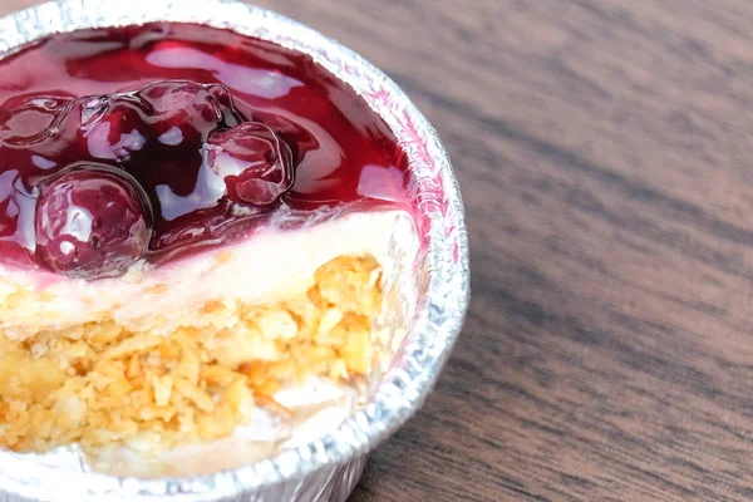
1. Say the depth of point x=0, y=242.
13.9 centimetres
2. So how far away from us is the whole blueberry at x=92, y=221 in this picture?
13.4 centimetres
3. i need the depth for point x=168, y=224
14.1 centimetres
